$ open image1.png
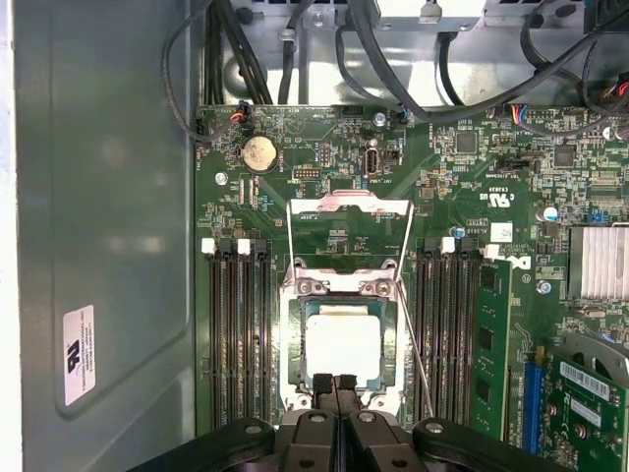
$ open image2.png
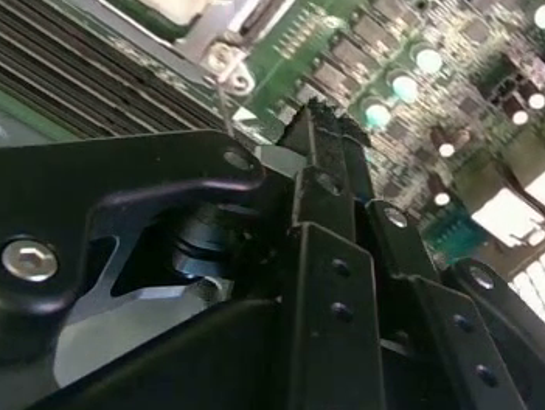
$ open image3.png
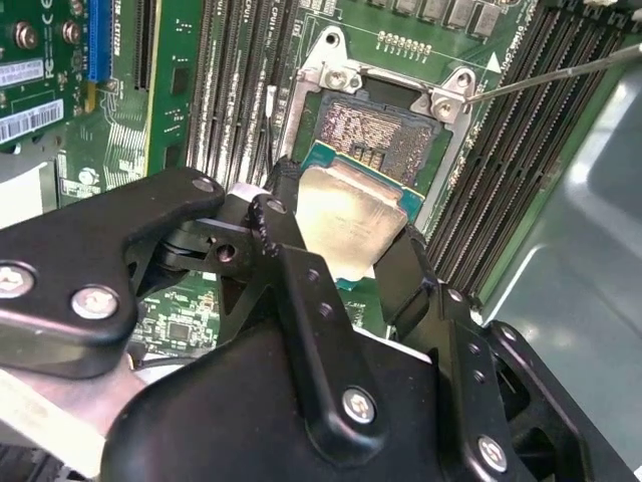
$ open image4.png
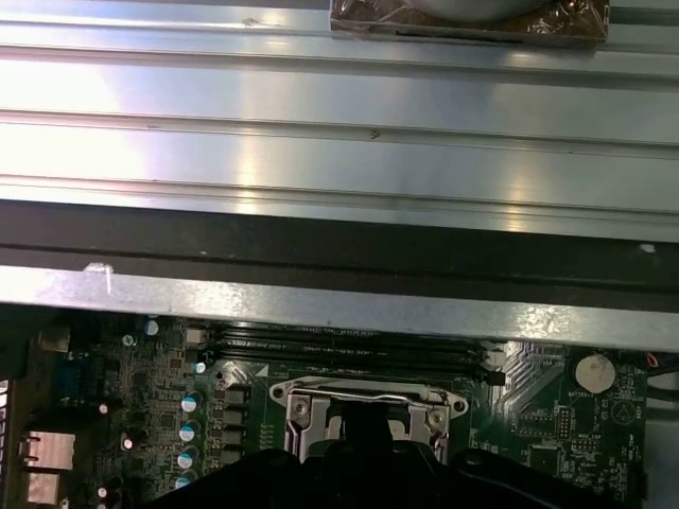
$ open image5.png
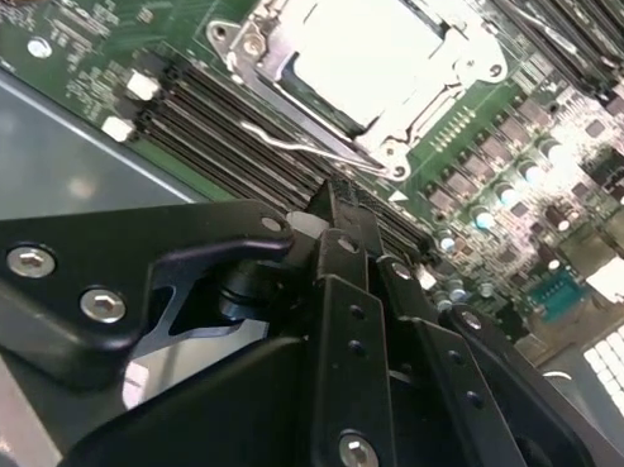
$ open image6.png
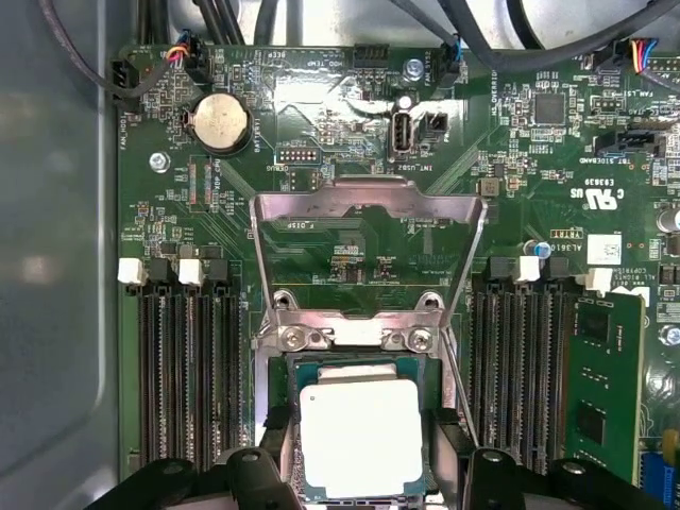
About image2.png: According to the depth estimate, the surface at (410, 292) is 9.9 cm from the camera.
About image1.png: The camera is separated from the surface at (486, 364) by 21.7 cm.
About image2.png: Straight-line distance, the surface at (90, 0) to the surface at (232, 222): 12.9 cm.
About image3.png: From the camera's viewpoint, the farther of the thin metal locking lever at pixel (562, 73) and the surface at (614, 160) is the surface at (614, 160).
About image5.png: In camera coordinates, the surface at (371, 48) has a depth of 18.7 cm.
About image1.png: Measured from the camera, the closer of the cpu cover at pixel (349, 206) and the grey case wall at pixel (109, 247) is the grey case wall.
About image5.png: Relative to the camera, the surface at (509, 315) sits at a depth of 26.1 cm.
